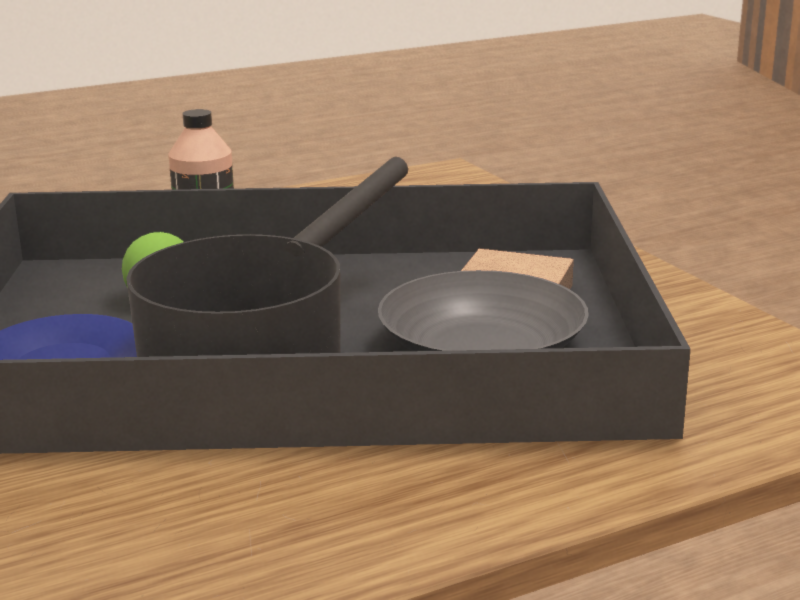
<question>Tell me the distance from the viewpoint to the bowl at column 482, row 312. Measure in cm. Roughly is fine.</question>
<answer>113 centimetres</answer>
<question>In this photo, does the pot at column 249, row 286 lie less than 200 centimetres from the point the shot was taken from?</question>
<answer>Yep</answer>
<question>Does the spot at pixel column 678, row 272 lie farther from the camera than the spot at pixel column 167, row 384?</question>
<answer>Yep</answer>
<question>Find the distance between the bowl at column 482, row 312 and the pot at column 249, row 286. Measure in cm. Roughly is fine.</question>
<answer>21 centimetres</answer>
